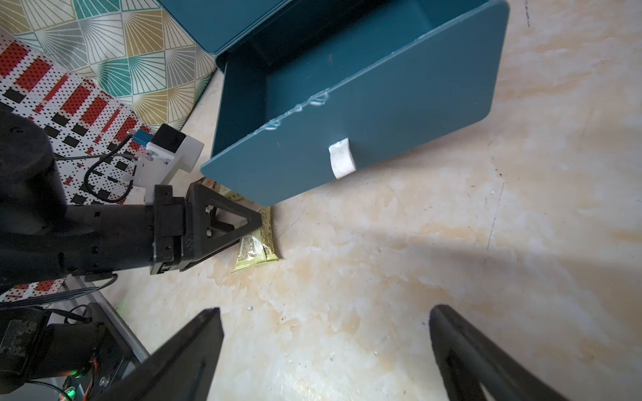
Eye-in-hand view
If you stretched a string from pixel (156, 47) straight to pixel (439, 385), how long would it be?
approx. 71.3 cm

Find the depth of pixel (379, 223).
approx. 23.1 cm

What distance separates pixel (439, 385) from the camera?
approx. 16.0 cm

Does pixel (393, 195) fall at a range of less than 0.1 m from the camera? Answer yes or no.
no

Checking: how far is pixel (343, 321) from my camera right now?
approx. 20.8 cm

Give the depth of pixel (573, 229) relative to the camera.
approx. 16.1 cm

